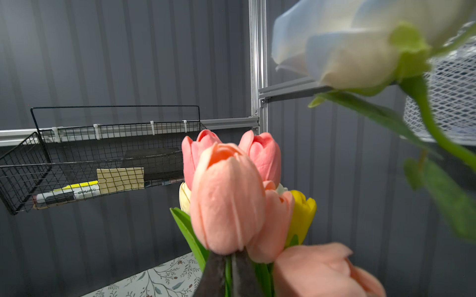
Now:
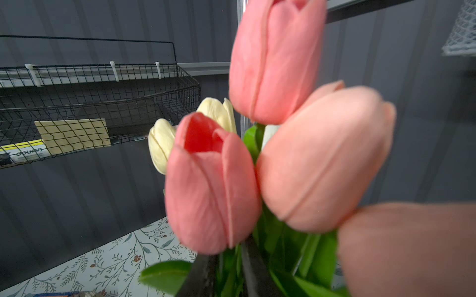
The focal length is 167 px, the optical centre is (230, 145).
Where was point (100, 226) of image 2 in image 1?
[118, 261]
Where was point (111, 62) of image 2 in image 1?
[151, 121]
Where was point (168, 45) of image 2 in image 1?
[194, 107]
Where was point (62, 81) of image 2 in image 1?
[114, 135]
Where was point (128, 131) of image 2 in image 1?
[158, 177]
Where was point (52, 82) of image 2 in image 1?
[108, 136]
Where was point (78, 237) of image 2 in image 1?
[98, 271]
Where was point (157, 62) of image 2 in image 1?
[184, 120]
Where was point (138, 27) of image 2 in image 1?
[174, 95]
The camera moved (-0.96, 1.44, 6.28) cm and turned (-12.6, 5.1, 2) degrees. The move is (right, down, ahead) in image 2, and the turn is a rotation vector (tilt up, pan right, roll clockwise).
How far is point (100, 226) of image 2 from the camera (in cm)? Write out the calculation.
Same point in image 1: (118, 261)
Lens distortion: small, but non-square pixels can throw off triangulation
Estimated depth ~ 44.2 cm
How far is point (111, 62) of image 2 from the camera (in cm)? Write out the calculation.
Same point in image 1: (151, 121)
Lens distortion: small, but non-square pixels can throw off triangulation
Estimated depth ~ 34.9 cm
